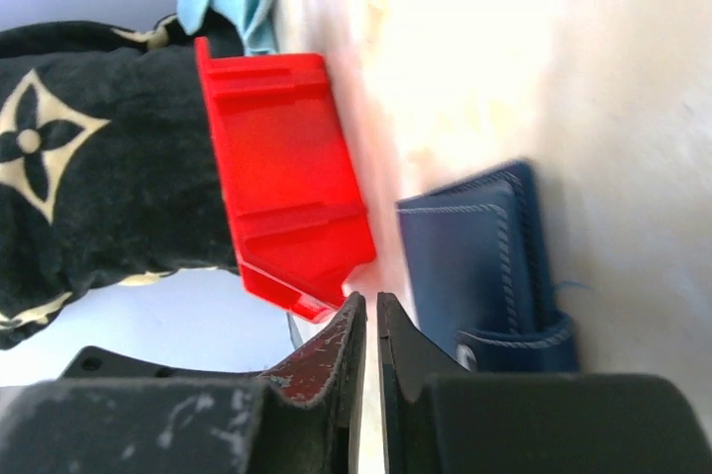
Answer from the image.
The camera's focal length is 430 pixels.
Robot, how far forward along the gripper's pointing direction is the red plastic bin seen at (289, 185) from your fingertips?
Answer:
10.7 centimeters
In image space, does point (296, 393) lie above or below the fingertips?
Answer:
below
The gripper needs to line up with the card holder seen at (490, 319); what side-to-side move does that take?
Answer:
right by 3.4 centimeters
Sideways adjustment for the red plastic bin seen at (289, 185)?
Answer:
left by 5.2 centimeters
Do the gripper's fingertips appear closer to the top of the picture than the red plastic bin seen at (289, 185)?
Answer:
no
